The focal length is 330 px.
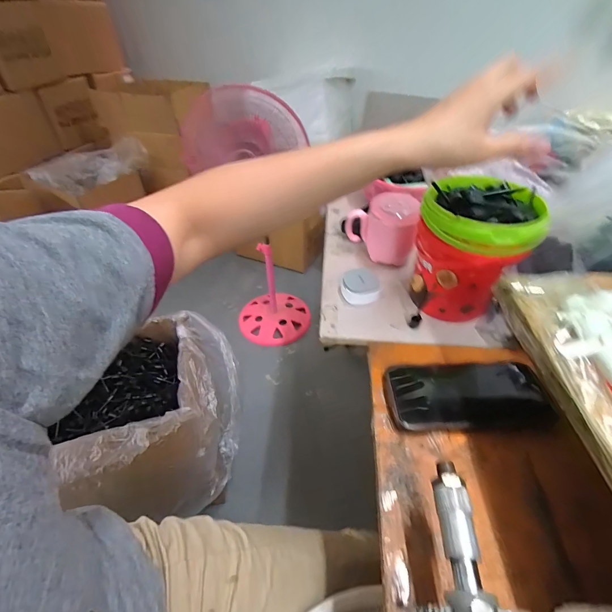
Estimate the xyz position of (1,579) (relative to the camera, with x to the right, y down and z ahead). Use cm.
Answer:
(-13.4, 12.1, 14.7)

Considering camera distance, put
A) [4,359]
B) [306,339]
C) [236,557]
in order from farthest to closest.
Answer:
[306,339]
[236,557]
[4,359]

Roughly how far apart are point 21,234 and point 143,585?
32.3cm

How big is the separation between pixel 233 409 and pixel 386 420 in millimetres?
600

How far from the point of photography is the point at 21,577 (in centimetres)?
15.6

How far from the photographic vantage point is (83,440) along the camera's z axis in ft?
1.969

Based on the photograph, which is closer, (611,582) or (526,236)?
(611,582)

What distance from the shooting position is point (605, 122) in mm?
534

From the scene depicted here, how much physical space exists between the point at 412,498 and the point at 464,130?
32.2cm

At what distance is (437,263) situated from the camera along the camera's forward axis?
39.9 cm

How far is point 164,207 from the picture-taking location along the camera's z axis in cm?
25.8

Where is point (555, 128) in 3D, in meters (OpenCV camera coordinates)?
(0.409, -0.291, 0.546)

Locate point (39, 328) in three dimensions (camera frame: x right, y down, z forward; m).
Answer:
(-0.138, 0.012, 0.173)

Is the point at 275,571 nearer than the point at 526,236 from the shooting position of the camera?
No

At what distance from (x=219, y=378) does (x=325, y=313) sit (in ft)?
1.630

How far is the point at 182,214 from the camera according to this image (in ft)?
0.861

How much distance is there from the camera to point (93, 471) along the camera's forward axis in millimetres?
560

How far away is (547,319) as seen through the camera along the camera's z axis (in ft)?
0.878

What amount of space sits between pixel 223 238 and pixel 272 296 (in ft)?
3.344

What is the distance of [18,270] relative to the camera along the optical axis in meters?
0.168

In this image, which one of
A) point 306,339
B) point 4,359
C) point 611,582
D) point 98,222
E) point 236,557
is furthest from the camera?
point 306,339

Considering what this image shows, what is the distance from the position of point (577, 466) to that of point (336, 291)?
1.063 feet
